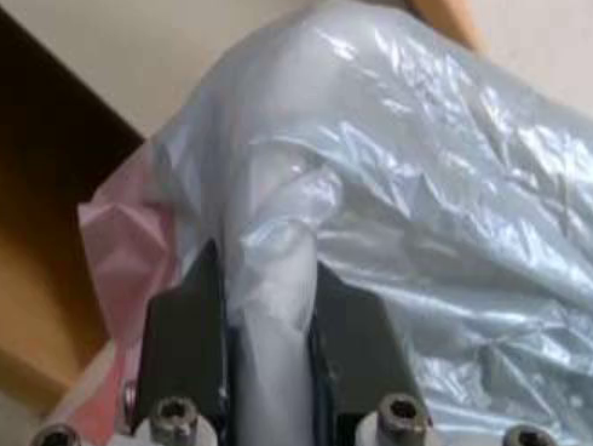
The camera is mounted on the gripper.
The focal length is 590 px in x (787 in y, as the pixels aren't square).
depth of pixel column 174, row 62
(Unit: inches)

12.2 in.

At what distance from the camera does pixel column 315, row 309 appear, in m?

0.117 m.

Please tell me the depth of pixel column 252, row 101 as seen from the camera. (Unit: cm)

13.5 cm.

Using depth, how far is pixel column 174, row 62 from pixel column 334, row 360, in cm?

23.2 cm.

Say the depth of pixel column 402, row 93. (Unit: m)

0.151 m.

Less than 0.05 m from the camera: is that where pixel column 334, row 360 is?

No.

